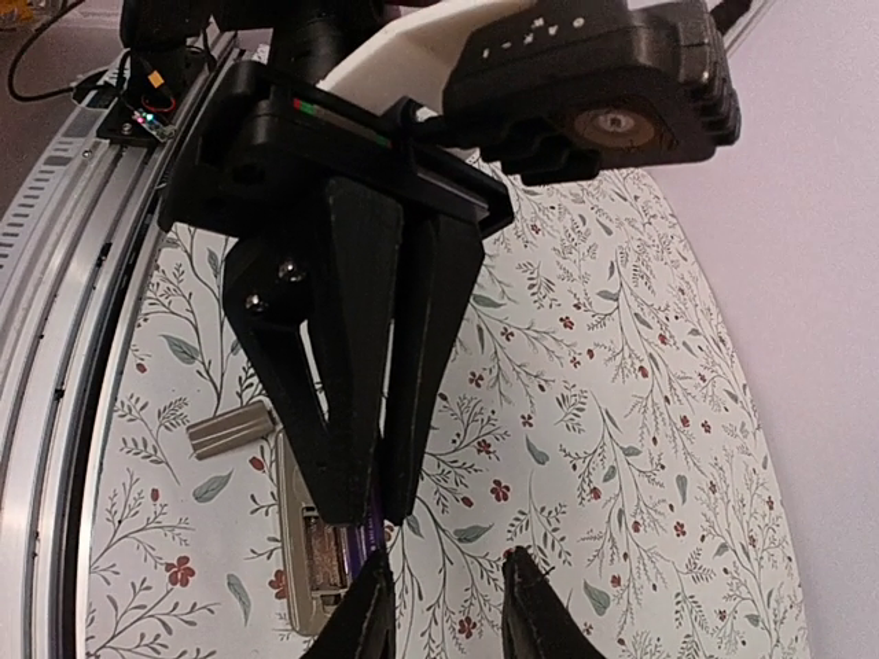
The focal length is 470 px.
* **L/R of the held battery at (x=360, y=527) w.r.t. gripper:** Left
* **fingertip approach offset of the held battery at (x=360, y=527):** 1.4 centimeters
